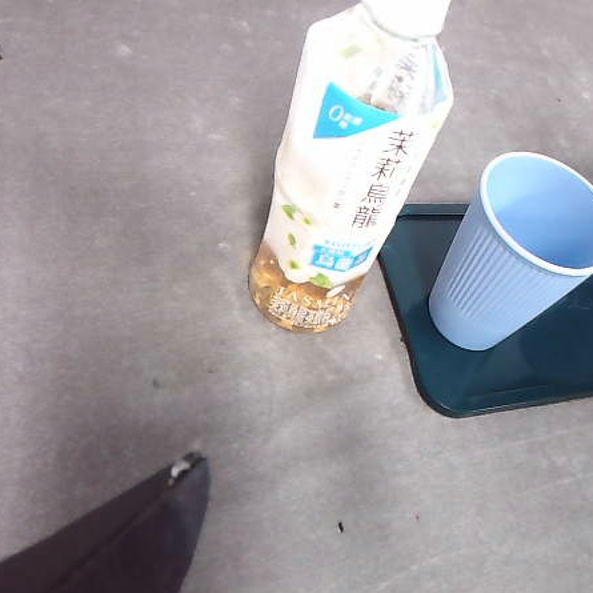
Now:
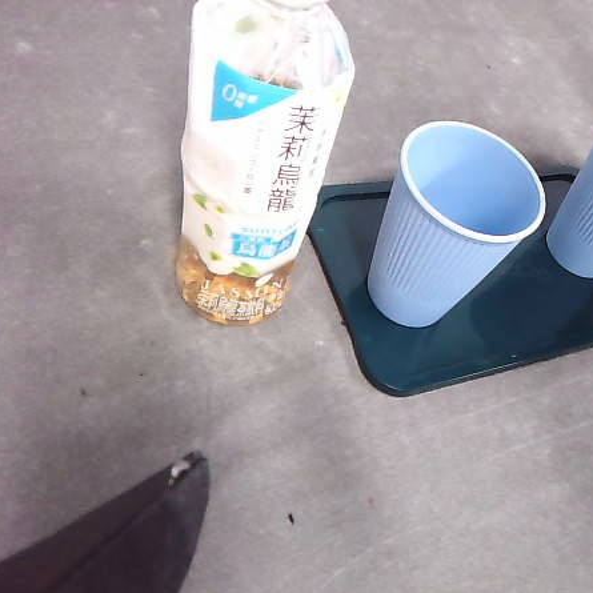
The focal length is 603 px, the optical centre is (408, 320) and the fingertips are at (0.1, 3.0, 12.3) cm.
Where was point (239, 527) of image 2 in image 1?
[291, 529]
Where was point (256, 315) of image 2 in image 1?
[322, 324]
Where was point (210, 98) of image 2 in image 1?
[316, 116]
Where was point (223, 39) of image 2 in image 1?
[330, 61]
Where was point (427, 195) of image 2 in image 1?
[502, 221]
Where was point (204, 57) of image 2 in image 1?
[313, 78]
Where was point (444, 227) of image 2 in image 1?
[517, 254]
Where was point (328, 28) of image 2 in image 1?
[432, 60]
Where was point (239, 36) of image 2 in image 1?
[344, 60]
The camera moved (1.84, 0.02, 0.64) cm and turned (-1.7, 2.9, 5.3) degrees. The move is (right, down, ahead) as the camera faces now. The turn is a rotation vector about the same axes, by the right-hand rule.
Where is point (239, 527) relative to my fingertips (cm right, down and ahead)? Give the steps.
Match in image 1: (291, 529)
Lens distortion: small
With the camera's turn undone = (291, 529) rotated by (1.7, -2.9, -5.3) degrees = (279, 522)
Shift in x = 279 - 239 = 40 px
Pixels from centre = 279 - 408 = -129 px
Depth = (focal length × move right - pixels from centre × move ahead) / shift = (603 × 1.84 - (-129) × 0.64) / 40 = (1109.52 - (-82.56)) / 40 = 1192.08 / 40 = 29.8 cm
Right of the camera = (x - centre x) × depth / focal length = (239 - 408) × 29.8 / 603 = -8.4 cm
Down from the camera = (y - centre y) × depth / focal length = (527 - 320) × 29.8 / 603 = 10.2 cm
Offset = (right, down, depth) - fingertips = (-8.4, 10.2, 29.8) - (0.1, 3.0, 12.3) = (-8.5, 7.2, 17.5) cm
Would closing now pinch that exact spot? no
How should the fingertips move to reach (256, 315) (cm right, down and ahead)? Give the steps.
Match in image 1: (322, 324)
Lens distortion: small
With the camera's turn undone = (322, 324) rotated by (1.7, -2.9, -5.3) degrees = (291, 316)
Shift in x = 291 - 256 = 35 px
Pixels from centre = 291 - 408 = -117 px
Depth = (focal length × move right - pixels from centre × move ahead) / shift = (603 × 1.84 - (-117) × 0.64) / 35 = (1109.52 - (-74.88)) / 35 = 1184.4 / 35 = 33.8 cm
Right of the camera = (x - centre x) × depth / focal length = (256 - 408) × 33.8 / 603 = -8.5 cm
Down from the camera = (y - centre y) × depth / focal length = (315 - 320) × 33.8 / 603 = -0.3 cm
Offset = (right, down, depth) - fingertips = (-8.5, -0.3, 33.8) - (0.1, 3.0, 12.3) = (-8.6, -3.3, 21.5) cm
Would closing now pinch that exact spot? no
